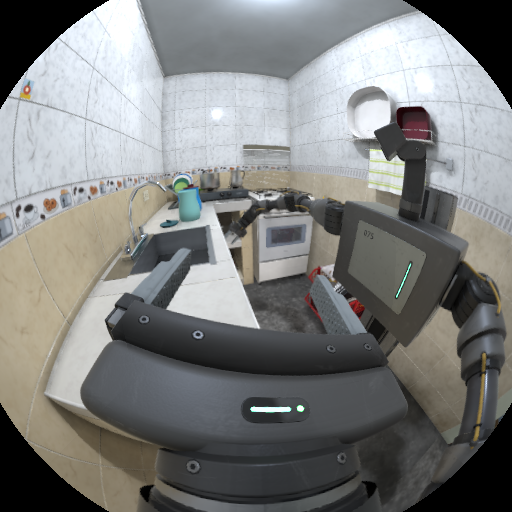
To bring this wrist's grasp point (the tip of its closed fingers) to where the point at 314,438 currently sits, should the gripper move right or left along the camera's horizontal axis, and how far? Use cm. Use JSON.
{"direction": "right", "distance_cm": 1.7}

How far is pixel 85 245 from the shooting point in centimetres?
38.9

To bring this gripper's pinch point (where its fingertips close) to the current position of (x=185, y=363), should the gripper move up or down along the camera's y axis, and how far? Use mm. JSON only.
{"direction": "down", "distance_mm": 18}

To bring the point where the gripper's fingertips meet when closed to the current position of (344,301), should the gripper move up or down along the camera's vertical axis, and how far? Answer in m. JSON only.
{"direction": "down", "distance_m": 0.019}

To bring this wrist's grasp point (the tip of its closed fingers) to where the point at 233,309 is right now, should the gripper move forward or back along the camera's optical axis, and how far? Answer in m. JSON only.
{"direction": "forward", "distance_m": 0.220}

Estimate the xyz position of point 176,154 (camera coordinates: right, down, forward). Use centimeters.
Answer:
(-85.7, -109.4, 156.9)

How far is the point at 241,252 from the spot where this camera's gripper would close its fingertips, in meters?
1.627

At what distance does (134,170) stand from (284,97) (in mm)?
1921

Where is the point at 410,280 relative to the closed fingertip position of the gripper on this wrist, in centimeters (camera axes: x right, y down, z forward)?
(33.9, 3.9, 13.0)

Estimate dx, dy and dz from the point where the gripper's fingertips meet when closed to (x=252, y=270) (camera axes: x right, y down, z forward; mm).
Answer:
(-35, 139, 1723)

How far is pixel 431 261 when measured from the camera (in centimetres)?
22.8

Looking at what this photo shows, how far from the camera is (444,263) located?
19.8 centimetres

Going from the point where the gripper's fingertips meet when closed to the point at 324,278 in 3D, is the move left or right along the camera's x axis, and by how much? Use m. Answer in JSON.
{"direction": "right", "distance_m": 0.062}

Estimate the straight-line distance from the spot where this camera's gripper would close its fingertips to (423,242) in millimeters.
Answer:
352

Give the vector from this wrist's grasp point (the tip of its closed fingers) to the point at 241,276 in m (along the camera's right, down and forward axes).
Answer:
(-0.156, 0.209, 1.769)

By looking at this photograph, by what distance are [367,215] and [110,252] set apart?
0.904m

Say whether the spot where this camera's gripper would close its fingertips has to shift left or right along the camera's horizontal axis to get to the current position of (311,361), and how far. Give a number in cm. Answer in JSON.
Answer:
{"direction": "right", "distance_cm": 2.1}

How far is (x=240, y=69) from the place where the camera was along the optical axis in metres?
1.181

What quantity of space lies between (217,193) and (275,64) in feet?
5.291

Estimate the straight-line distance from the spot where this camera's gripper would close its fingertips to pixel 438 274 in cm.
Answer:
36.1
